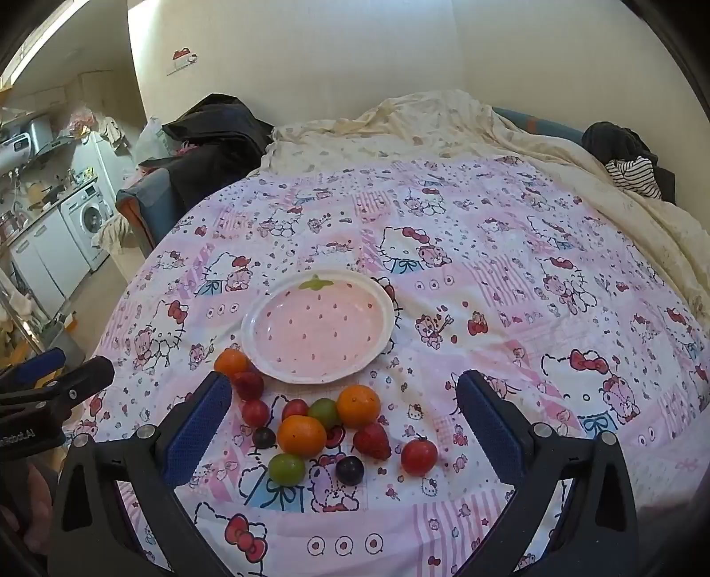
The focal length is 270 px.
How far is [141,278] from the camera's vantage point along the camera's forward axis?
429 millimetres

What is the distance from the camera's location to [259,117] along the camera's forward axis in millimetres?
1330

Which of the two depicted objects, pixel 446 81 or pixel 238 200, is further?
pixel 446 81

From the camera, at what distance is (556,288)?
1.036 feet

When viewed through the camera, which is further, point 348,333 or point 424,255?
point 424,255

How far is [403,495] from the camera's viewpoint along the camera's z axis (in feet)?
0.592

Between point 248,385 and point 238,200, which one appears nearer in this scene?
point 248,385

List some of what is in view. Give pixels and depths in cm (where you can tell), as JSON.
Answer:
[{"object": "striped garment", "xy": [630, 175]}, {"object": "cream blanket", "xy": [443, 128], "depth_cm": 112.6}, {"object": "cherry tomato", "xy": [419, 456], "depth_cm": 19.4}, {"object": "empty pink strawberry-patterned plate", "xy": [385, 313], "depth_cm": 35.0}, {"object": "strawberry", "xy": [372, 440], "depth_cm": 21.9}]

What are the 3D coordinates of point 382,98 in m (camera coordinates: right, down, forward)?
(0.228, -1.167, 1.311)

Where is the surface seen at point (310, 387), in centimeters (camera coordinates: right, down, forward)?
(-3.7, 10.3, 29.4)

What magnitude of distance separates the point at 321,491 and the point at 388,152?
3.613 ft

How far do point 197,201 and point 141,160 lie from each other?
606 mm

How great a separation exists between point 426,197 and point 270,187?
469 millimetres

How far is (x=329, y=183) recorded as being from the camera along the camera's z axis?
764 millimetres

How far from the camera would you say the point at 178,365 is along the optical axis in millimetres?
328

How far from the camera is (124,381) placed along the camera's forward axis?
27.2cm

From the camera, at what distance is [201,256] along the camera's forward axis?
1.602ft

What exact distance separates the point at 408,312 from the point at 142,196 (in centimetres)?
62.4
